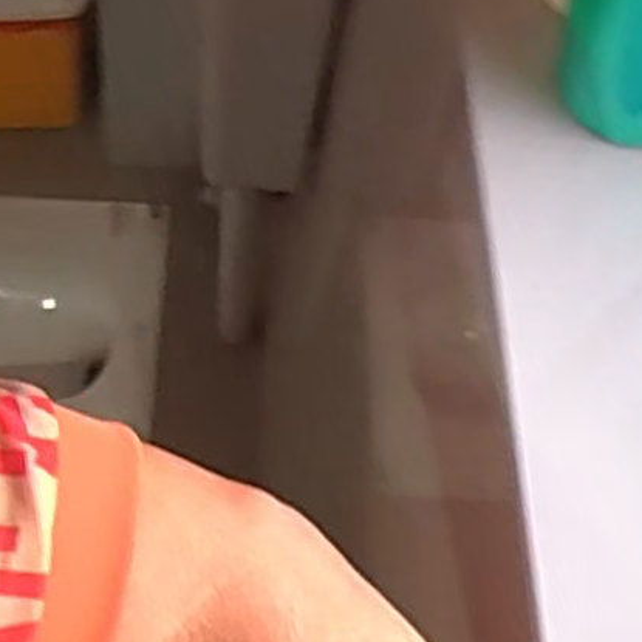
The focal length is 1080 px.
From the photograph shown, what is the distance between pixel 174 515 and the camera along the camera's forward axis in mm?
255

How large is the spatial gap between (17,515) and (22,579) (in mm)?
13

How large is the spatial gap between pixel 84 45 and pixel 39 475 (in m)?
1.334

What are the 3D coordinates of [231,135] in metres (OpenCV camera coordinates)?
(-0.082, -0.169, 0.975)

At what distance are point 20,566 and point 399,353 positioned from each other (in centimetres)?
119.2

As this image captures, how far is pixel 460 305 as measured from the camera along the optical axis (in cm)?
136.1

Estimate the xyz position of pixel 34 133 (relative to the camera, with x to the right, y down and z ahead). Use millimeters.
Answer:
(-460, -300, 1695)

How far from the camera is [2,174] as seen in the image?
5.637 feet

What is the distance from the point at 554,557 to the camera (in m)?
0.600

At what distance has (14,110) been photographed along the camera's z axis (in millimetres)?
1636

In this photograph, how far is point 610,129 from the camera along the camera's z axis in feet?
1.317

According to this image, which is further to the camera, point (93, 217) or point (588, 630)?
point (93, 217)

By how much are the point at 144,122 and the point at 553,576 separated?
3.823 ft

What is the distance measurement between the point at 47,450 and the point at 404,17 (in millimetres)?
637

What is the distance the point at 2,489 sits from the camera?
0.235 m

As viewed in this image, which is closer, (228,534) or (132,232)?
(228,534)

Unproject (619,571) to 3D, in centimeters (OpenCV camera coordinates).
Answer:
(15.4, 12.8, 58.9)

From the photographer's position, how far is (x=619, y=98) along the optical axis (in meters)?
0.385

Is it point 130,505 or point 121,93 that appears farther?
point 121,93

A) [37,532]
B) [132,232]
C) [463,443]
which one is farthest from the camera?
[132,232]

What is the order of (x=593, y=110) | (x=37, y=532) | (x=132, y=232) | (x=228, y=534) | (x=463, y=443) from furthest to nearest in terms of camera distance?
(x=132, y=232) → (x=463, y=443) → (x=593, y=110) → (x=228, y=534) → (x=37, y=532)

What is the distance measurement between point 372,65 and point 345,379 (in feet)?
2.113

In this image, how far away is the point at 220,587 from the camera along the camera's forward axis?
0.818 feet
